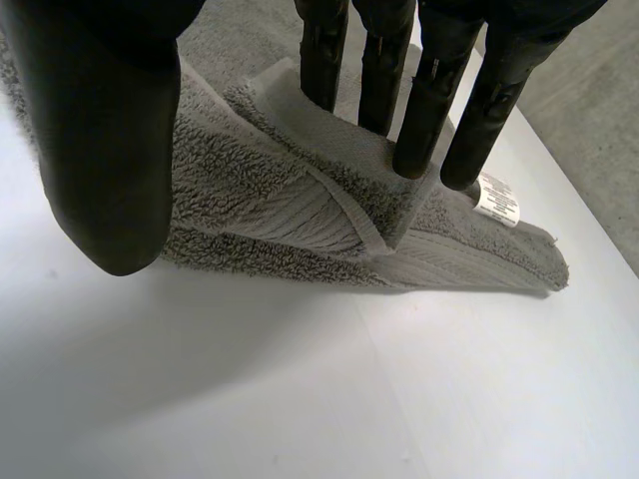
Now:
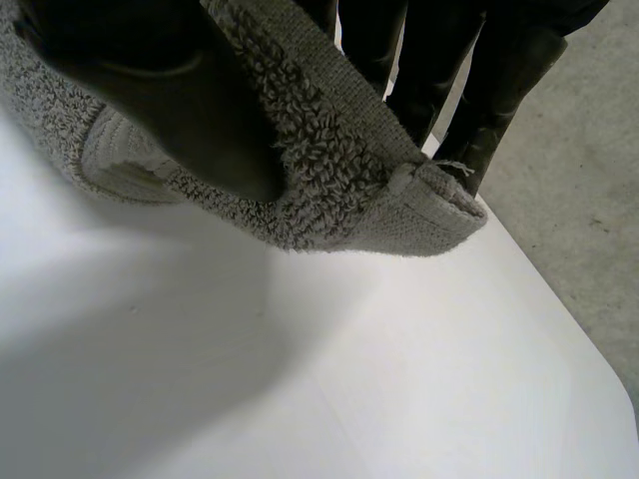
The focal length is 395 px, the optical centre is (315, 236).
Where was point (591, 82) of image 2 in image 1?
out of view
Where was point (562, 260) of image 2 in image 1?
out of view
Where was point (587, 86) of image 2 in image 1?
out of view
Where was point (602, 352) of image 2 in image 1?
out of view
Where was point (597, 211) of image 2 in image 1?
out of view
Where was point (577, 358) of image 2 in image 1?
out of view
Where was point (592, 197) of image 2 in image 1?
out of view
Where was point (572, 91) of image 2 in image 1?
out of view
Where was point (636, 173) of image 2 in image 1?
out of view
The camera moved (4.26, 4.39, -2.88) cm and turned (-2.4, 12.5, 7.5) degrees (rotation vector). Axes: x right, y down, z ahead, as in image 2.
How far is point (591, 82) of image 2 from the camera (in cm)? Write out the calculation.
Same point in image 1: out of view, so can't triangulate
Depth ≈ 54.2 cm
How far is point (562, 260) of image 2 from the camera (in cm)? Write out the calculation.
Same point in image 1: out of view, so can't triangulate
Depth ≈ 60.2 cm
